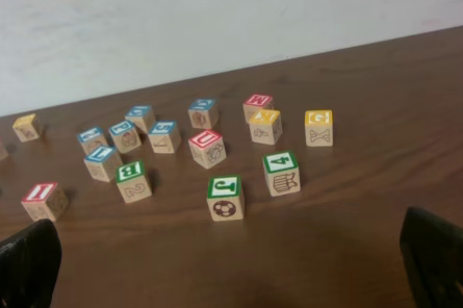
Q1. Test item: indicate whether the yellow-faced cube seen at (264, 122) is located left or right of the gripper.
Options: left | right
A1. right

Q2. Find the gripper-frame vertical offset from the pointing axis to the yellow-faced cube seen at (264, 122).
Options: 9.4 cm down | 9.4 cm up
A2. 9.4 cm down

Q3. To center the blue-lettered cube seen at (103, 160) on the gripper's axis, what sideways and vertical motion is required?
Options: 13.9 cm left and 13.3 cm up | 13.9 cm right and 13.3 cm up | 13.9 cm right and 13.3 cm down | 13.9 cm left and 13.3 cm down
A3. 13.9 cm left and 13.3 cm down

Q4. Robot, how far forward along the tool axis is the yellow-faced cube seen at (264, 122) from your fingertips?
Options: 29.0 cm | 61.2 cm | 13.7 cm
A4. 29.0 cm

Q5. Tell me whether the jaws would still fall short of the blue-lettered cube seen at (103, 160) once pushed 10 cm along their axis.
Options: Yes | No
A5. Yes

